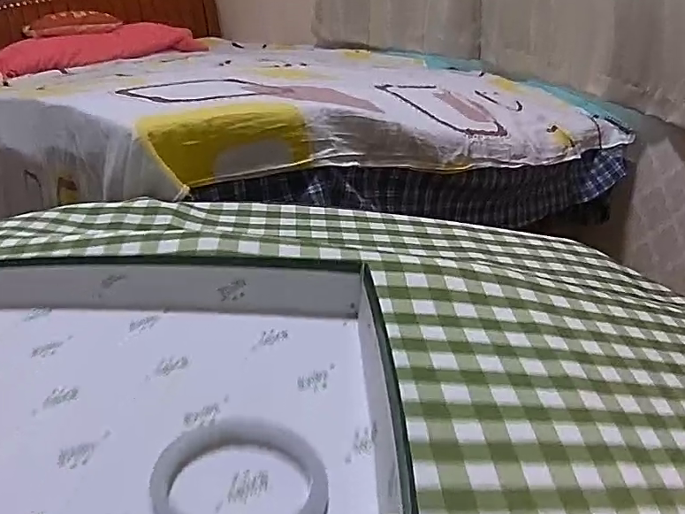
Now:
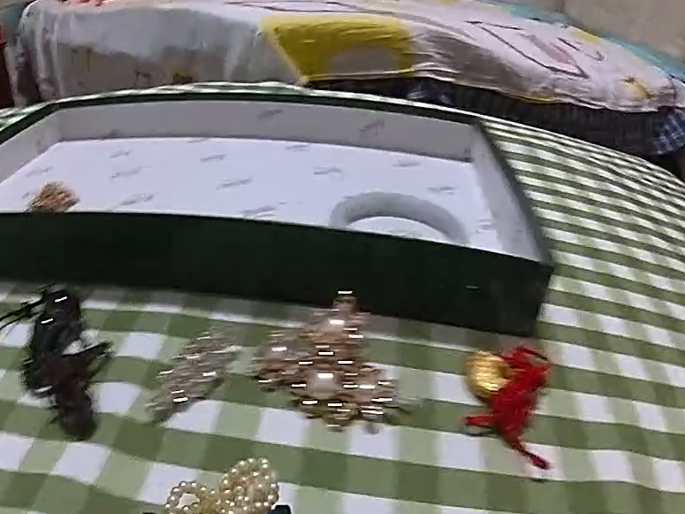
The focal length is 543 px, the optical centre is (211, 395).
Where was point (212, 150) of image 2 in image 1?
[48, 335]
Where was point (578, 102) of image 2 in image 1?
[497, 164]
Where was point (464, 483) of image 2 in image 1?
out of view
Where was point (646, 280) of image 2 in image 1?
[569, 480]
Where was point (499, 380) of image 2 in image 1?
out of view
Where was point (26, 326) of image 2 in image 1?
out of view
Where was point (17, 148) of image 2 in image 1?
out of view
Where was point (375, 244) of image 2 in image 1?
out of view
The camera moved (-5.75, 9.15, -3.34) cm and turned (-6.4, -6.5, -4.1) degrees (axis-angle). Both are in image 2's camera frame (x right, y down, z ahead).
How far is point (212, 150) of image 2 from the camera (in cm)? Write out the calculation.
Same point in image 1: (48, 335)
Lens distortion: too large to triangulate
Estimated depth ≈ 34.5 cm
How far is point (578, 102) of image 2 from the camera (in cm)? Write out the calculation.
Same point in image 1: (497, 164)
Lens distortion: too large to triangulate
Estimated depth ≈ 72.6 cm
